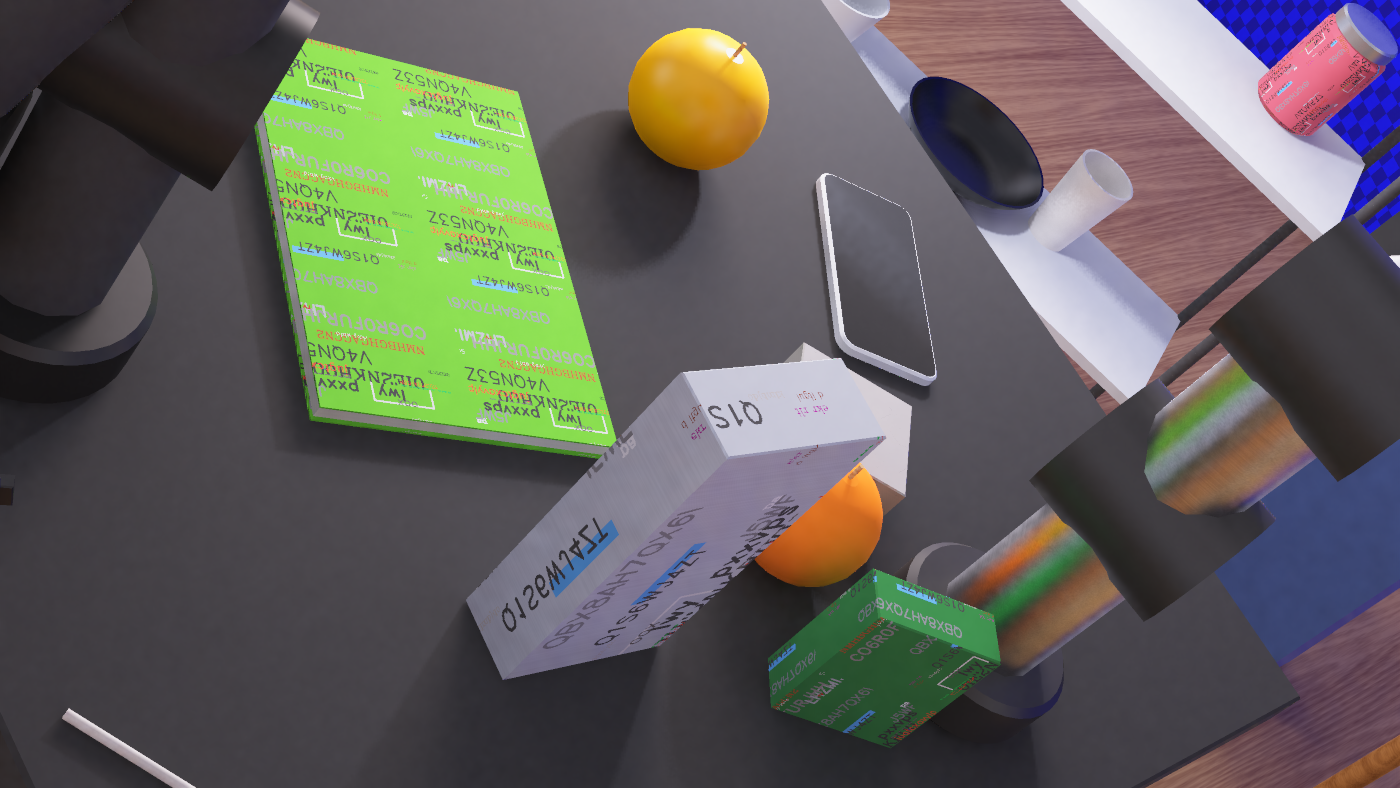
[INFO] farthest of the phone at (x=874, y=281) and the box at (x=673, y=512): The phone.
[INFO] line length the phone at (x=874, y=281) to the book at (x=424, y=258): 0.326 m.
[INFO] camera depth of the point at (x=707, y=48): 1.146 m.
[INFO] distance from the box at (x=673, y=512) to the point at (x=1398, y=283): 0.325 m.
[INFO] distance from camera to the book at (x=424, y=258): 1.005 m.
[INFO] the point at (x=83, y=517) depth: 0.817 m.
